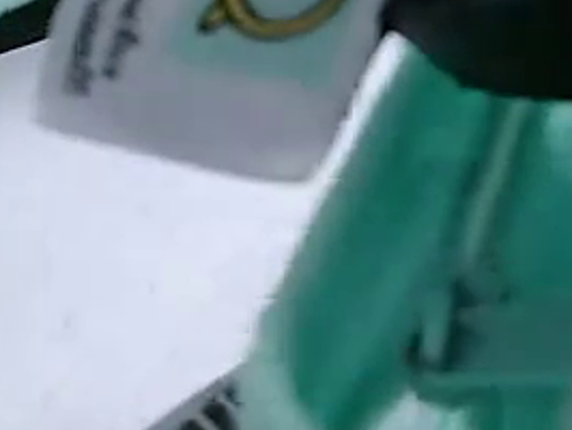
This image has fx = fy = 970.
Depth of the surface at <31, 130> from the viewer?
About 0.492 m.
Between the surface at <7, 250> and the surface at <3, 196>, how far is it?
About 0.038 m.
What distance is the surface at <121, 353> from the camera at?
About 0.371 m.
Check if the surface at <93, 237> is closer to camera than the surface at <78, 102>.
No.
